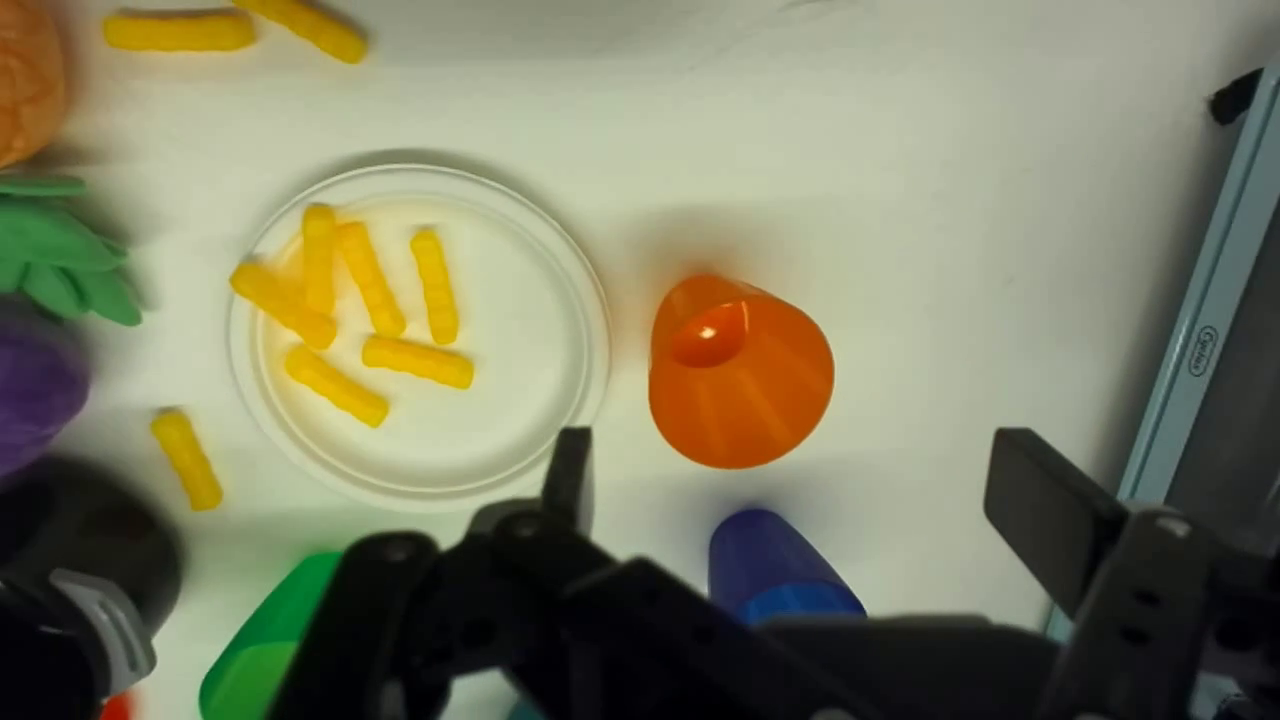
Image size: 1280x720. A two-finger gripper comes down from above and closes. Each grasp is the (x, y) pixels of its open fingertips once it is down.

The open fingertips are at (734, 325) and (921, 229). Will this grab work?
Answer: No

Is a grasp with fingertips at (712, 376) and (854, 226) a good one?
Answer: No

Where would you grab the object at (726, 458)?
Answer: [[643, 410], [819, 312]]

